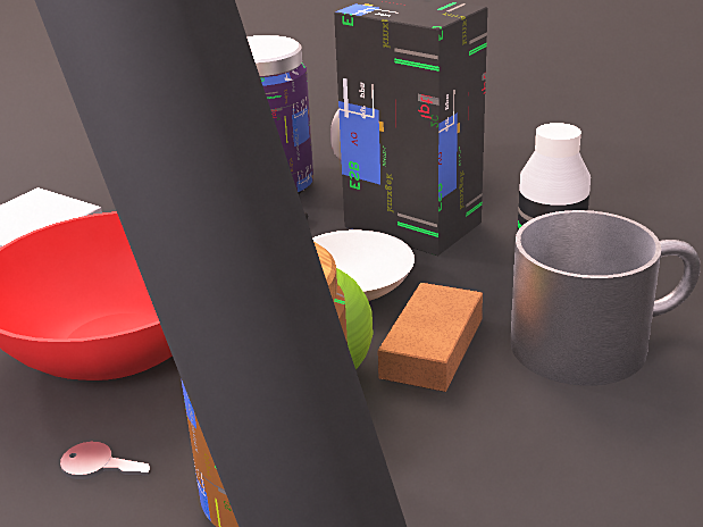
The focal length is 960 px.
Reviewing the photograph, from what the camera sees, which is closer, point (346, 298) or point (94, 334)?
point (346, 298)

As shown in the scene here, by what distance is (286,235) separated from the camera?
222 mm

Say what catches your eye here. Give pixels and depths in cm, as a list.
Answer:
- bowl (69, 301): 66.4 cm
- box (430, 336): 59.2 cm
- mug (589, 309): 55.2 cm

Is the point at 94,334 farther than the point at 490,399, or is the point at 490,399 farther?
the point at 94,334

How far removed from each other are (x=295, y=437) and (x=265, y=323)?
0.030 meters

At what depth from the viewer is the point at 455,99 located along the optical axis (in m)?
0.682

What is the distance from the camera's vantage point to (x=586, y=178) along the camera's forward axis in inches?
25.65

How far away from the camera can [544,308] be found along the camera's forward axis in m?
0.566

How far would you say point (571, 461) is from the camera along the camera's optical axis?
1.710 feet

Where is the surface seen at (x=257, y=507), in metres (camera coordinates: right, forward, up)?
(-0.023, 0.237, -0.060)

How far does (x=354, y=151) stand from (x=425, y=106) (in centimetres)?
8.0

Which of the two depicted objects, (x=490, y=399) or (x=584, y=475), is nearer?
(x=584, y=475)

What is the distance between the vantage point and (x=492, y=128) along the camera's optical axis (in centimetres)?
94.3

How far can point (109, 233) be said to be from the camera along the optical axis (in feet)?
2.231

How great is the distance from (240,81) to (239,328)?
5.6 centimetres

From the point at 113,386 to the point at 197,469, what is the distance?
0.464 feet

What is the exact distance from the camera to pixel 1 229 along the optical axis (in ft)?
2.443

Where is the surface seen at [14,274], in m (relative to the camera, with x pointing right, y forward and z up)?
(-0.225, 0.643, -0.007)
